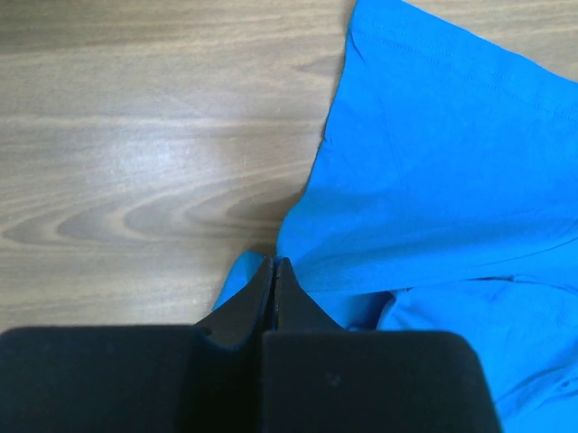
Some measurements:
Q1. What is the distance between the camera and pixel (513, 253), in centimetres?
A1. 20.8 cm.

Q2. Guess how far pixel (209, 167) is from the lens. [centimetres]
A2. 19.6 cm.

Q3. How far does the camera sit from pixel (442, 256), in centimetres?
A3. 20.3 cm.

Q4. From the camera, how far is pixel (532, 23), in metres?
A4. 0.204 m.

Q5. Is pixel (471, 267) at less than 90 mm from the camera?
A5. No.

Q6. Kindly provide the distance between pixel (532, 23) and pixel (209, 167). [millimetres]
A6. 205 mm.

